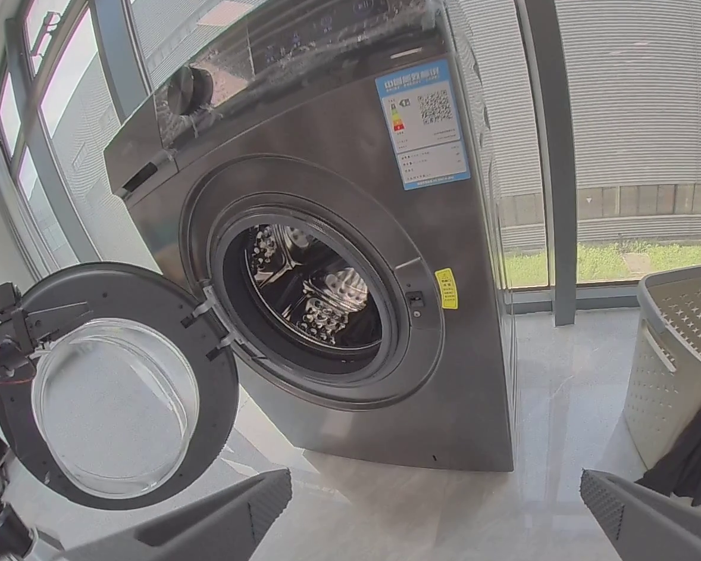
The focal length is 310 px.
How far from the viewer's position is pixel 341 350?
2.003ft

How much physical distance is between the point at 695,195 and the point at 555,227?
0.518 m

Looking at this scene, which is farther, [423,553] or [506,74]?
[506,74]

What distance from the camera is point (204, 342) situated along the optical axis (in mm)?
555

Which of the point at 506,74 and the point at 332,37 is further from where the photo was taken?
the point at 506,74

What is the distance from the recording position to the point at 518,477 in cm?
50.5

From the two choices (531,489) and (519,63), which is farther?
(519,63)

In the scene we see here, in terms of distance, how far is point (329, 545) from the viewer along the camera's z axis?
0.547 meters

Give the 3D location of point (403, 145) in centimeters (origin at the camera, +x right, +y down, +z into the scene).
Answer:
(4.7, -13.2, 28.7)

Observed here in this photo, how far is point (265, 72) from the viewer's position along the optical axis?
0.974 ft

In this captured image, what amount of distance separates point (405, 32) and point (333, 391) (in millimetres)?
560

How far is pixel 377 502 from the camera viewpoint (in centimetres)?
59.9

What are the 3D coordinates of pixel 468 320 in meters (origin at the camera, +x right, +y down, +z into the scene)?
(0.144, 0.048, 0.359)

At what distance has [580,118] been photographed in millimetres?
657

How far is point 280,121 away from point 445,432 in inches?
21.36

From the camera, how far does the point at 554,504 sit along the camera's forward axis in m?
0.419

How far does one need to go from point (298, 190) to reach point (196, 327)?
1.092ft

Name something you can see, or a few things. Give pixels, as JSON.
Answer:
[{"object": "open door", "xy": [111, 398]}]
